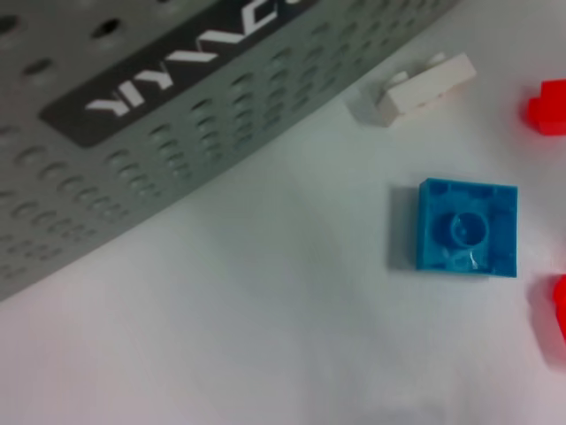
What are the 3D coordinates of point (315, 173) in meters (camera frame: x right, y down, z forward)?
(0.014, -0.016, 0.196)

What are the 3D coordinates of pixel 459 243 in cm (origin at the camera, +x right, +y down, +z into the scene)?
(6.1, 0.9, 18.1)

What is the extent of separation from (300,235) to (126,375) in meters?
0.076

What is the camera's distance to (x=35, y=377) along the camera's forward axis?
0.180m

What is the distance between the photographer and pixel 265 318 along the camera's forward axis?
187mm

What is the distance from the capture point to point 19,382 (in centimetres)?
17.9

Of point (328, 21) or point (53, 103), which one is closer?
point (53, 103)

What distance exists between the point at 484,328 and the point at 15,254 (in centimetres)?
15.3

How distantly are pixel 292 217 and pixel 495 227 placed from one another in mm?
70

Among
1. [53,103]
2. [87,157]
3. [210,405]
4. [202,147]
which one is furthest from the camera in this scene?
[210,405]

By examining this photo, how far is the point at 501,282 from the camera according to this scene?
19.5 centimetres

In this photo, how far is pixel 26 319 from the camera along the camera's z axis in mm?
182

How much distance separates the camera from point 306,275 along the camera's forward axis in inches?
7.50

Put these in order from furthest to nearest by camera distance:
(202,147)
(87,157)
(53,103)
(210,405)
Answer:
(210,405)
(202,147)
(87,157)
(53,103)

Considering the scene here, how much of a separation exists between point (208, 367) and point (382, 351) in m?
0.060

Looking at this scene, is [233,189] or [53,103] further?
[233,189]

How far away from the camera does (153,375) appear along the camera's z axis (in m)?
0.182

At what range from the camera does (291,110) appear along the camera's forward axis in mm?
168

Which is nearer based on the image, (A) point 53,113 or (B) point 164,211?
(A) point 53,113

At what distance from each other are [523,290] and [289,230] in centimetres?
8.7

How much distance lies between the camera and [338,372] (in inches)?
7.35

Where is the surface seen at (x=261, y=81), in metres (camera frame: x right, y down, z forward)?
(-0.004, -0.031, 0.125)

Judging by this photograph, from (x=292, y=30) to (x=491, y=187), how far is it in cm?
10.8
